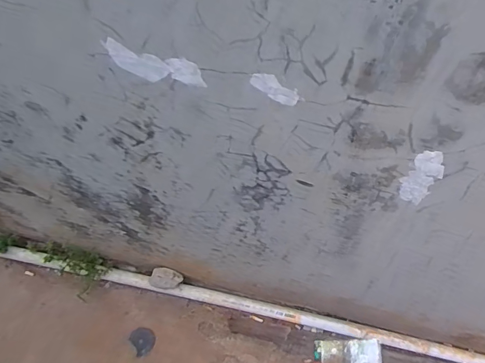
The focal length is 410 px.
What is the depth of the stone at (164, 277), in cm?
139.2
